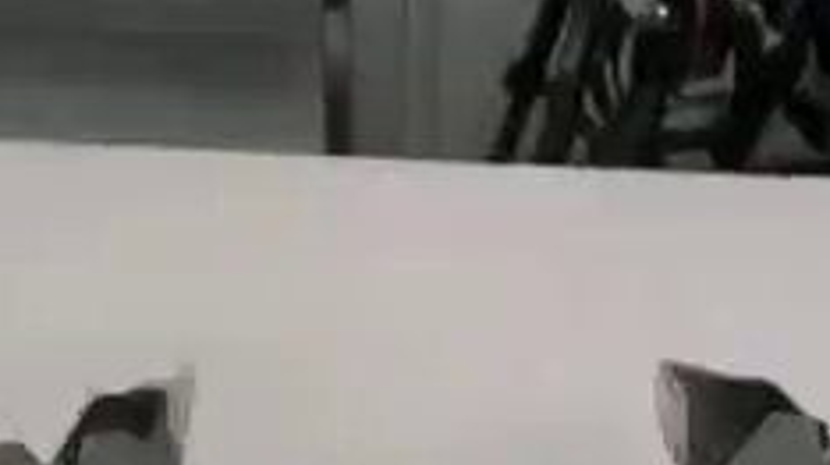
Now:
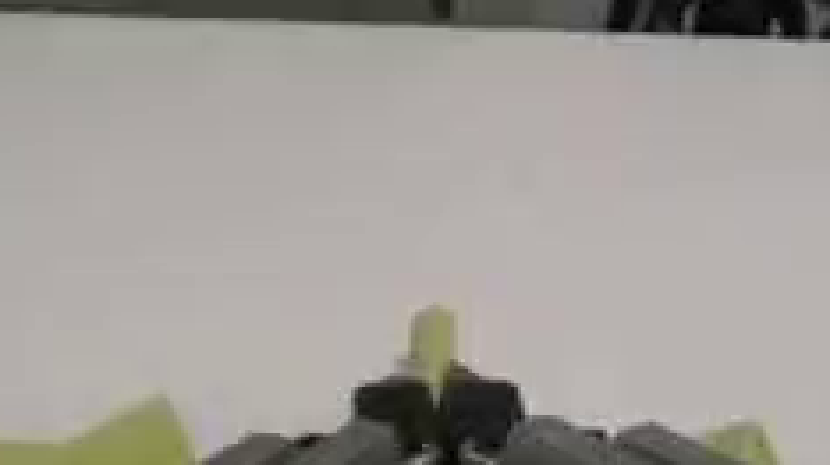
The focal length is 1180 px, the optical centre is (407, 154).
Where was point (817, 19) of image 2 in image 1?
[774, 44]
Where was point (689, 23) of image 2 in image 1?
[628, 53]
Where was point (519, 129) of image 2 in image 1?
[440, 367]
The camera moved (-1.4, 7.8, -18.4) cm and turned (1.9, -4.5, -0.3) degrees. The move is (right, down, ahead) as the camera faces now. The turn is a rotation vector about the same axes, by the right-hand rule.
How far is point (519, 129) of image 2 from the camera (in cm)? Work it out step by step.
In image 1: (440, 367)
Lens distortion: small
Corrected for the turn = (440, 367) rotated by (-1.9, 4.5, 0.3) degrees = (532, 409)
Disparity in y = 409 - 129 = 280 px
Pixels from centre = 409 - 154 = 255 px
Depth = (focal length * move down - pixels from centre * move ahead) / disparity = (1180 * 7.8 - 255 * (-18.4)) / 280 = (9204 - (-4692)) / 280 = 13896 / 280 = 49.6 cm
